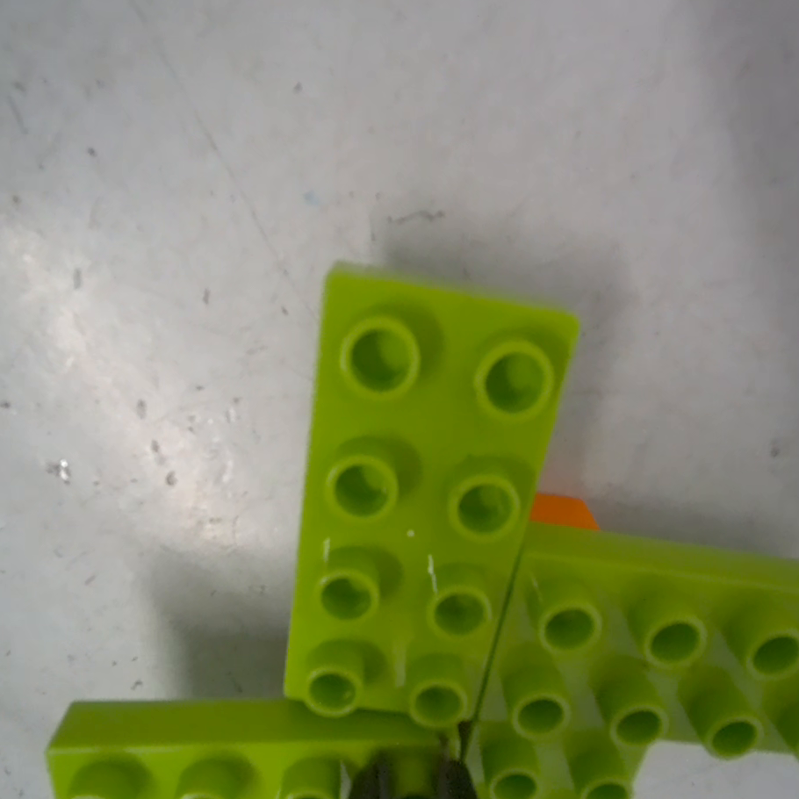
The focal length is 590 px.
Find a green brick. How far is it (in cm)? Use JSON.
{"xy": [733, 652], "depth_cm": 9.0}
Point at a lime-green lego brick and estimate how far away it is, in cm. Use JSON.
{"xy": [200, 791], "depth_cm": 8.9}
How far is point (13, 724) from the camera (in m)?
0.122
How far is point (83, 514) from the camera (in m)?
0.104
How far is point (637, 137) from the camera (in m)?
0.083
